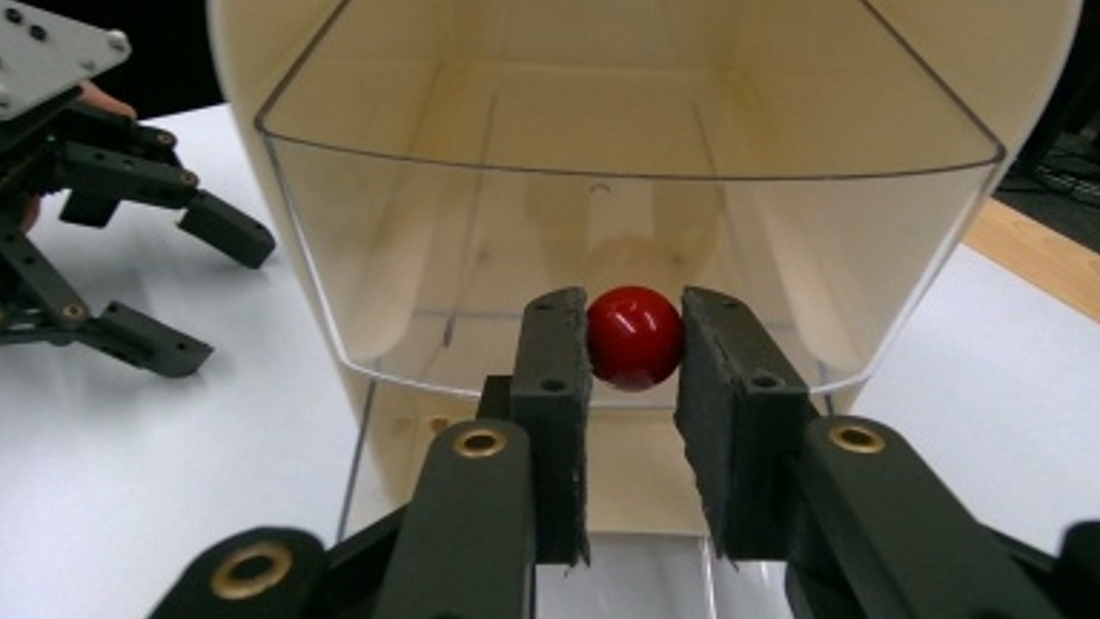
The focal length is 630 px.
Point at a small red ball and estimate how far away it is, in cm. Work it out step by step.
Position in the image: (634, 336)
Endpoints: (635, 288), (635, 391)
Span in the image = 391 - 288 = 103 px
True span ≈ 1.6 cm
Depth = focal length * true span / span in the image = 630 * 1.6 / 103 = 9.8 cm
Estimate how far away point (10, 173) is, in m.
0.226
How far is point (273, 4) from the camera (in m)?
0.104
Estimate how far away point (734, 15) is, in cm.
27.1
